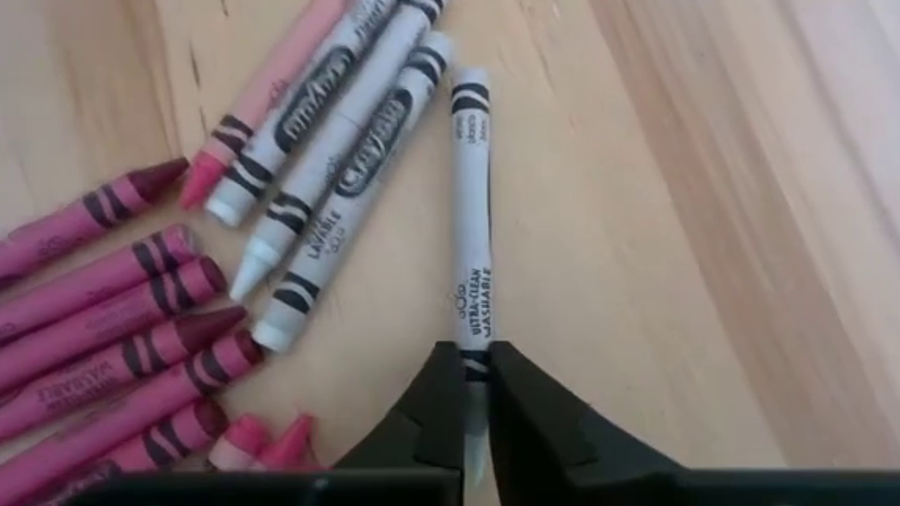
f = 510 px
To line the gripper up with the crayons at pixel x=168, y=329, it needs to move 64 mm to the left.
